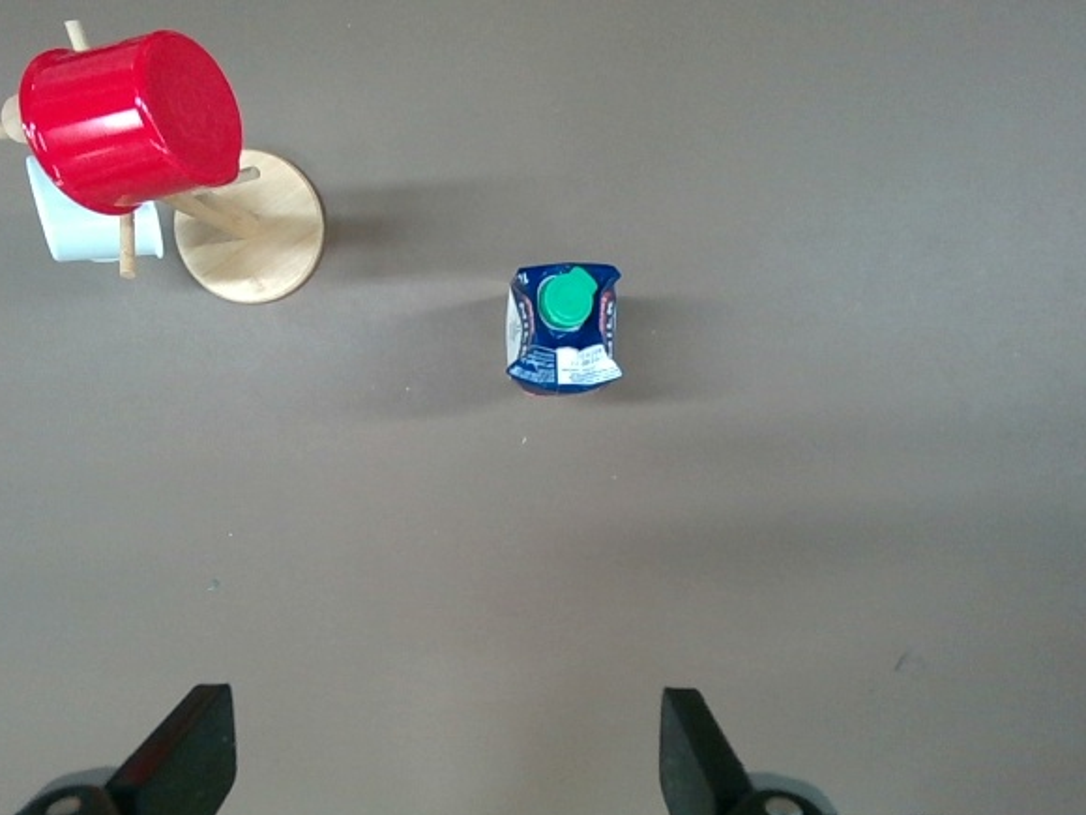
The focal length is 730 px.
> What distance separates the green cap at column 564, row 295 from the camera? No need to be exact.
Roughly 0.41 m
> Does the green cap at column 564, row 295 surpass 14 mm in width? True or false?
True
